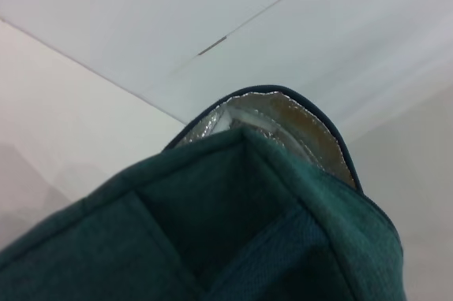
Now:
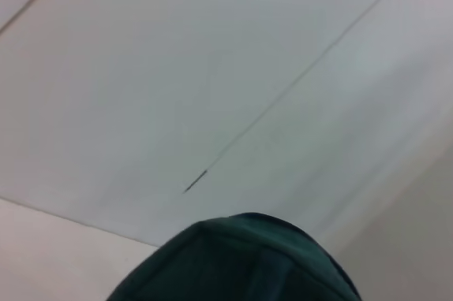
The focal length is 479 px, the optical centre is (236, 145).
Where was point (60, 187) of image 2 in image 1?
[56, 18]
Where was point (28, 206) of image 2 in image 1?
[17, 32]
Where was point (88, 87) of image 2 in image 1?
out of view
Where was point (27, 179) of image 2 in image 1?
[18, 0]
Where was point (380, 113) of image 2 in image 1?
[425, 13]
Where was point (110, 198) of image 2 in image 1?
[112, 45]
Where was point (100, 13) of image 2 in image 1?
out of view
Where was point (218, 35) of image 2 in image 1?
out of view
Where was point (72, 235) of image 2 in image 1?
[64, 77]
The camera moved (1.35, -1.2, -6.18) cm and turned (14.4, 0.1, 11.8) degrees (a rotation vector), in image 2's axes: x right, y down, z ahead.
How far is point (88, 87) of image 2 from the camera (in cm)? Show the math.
Same point in image 1: out of view, so can't triangulate
Depth by eye ≈ 46.6 cm
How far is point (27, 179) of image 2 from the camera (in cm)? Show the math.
Same point in image 1: (18, 0)
Lens distortion: small
With the camera's turn undone = (18, 0) rotated by (-14.4, -0.1, -11.8) degrees = (12, 169)
Parallax in x = 12 - 27 = -15 px
Pixels from centre = 12 - 236 = -224 px
Depth = (focal length · move right - pixels from centre · move ahead) / parallax = (479 · 1.35 - (-224) · (-6.18)) / (-15) = (646.65 - 1384.32) / (-15) = -737.67 / (-15) = 49.2 cm
